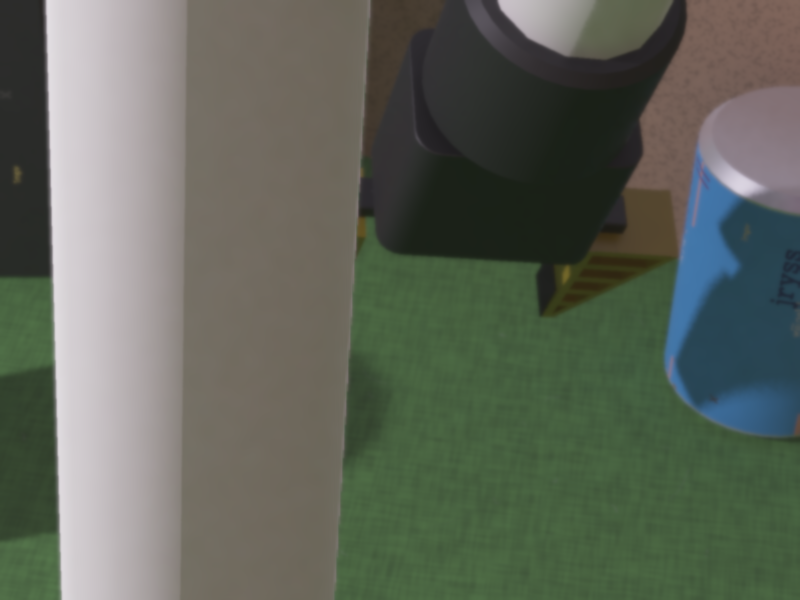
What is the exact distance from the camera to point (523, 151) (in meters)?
0.56

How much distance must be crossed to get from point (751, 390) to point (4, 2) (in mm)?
299

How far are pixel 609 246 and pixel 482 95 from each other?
0.11 meters

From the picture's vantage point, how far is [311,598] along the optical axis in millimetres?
353

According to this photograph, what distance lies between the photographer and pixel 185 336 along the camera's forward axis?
1.025 ft

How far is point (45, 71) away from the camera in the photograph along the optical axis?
2.472 ft

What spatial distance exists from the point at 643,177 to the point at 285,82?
1.771 feet

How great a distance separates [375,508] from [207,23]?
1.489 feet

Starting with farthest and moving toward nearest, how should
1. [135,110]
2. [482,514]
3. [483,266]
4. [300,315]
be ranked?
[483,266] → [482,514] → [300,315] → [135,110]

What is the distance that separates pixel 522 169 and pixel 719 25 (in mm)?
221

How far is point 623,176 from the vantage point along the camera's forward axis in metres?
0.60

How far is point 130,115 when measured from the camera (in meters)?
0.30

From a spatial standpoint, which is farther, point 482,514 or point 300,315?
point 482,514

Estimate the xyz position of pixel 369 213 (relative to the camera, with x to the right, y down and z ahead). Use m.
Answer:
(-0.009, -0.027, 0.637)

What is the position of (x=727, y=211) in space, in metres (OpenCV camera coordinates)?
(0.111, -0.030, 0.705)

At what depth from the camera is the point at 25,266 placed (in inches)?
31.95

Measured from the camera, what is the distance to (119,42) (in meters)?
0.29

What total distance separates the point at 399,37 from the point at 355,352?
0.14 meters

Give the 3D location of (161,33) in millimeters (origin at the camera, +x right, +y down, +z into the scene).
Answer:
(-33, -37, 288)

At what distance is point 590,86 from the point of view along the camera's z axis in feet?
1.77

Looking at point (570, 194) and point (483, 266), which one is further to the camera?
point (483, 266)

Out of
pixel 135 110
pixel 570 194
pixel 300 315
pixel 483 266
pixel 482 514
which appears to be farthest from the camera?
pixel 483 266
